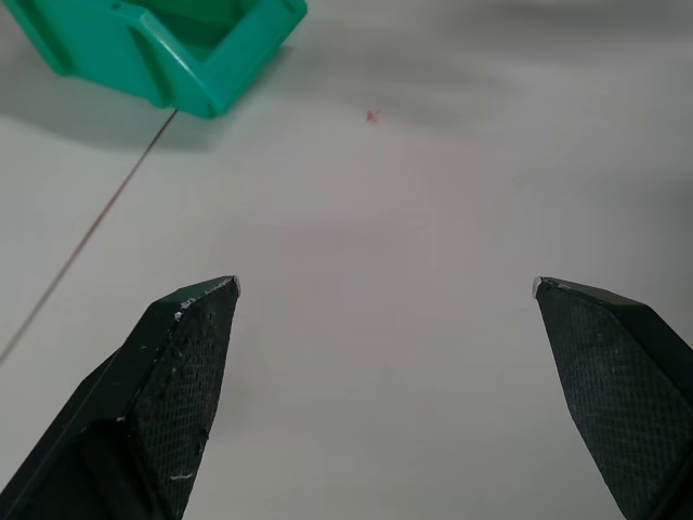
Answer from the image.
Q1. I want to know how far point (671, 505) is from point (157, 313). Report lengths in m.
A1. The distance is about 0.085 m.

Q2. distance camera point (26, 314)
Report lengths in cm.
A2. The camera is 22.1 cm from point (26, 314).

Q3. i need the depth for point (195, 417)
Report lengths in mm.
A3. Around 73 mm.

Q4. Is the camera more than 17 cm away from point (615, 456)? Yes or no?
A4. no

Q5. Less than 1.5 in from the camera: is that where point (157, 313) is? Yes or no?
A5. no

